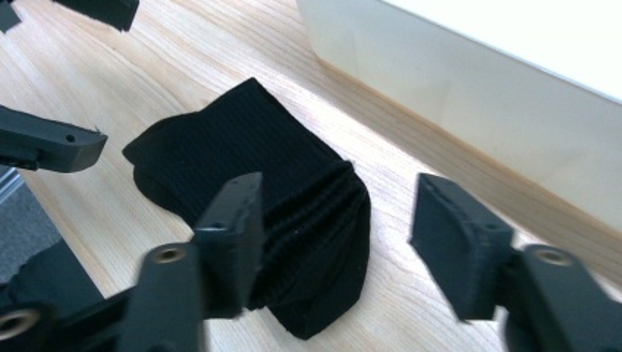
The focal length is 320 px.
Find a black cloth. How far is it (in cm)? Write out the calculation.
Position in the image: (242, 137)
Endpoints: (187, 114), (357, 297)
Span in pixels = sqrt((357 - 187)^2 + (297 - 114)^2) = 250 px
Real span: about 14.9 cm
Distance from the camera = focal length * real span / span in pixels = 320 * 14.9 / 250 = 19.1 cm
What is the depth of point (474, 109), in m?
0.145
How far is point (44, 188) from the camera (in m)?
0.223
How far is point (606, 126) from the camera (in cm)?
10.5
